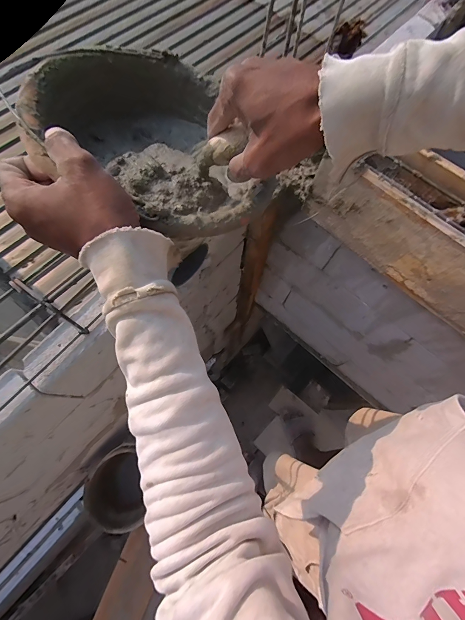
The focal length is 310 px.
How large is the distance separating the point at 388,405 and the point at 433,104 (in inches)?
50.60

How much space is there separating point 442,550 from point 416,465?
10.0cm

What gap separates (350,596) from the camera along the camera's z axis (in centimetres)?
25.1

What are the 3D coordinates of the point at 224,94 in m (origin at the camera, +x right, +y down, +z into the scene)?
(-0.007, -0.181, 0.259)

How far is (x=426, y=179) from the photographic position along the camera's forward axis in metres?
0.544

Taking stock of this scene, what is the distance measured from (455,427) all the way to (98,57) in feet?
1.898

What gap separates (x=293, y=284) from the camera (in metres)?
1.034

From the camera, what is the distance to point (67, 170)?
0.238 metres

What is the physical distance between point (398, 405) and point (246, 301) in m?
0.765

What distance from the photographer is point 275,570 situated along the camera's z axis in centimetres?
22.6

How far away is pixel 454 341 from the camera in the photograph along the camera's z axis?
0.704 m

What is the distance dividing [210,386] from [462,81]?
29.4cm

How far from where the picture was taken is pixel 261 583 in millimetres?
213

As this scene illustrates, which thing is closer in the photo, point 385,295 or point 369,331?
point 385,295

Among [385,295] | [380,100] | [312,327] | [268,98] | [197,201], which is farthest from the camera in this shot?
[312,327]

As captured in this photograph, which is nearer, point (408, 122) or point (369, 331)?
point (408, 122)

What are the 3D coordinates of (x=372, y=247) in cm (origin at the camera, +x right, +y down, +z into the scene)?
(28.1, -12.6, 62.2)

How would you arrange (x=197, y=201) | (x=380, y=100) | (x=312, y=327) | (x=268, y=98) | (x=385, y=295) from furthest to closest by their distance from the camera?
(x=312, y=327) → (x=385, y=295) → (x=197, y=201) → (x=268, y=98) → (x=380, y=100)

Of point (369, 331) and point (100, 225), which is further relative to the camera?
point (369, 331)

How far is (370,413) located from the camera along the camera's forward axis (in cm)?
83.7

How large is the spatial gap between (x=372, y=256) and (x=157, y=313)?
1.761ft

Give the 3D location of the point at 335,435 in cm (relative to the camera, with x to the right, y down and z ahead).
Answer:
(45.2, 55.1, 136.1)

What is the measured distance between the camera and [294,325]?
1334 millimetres
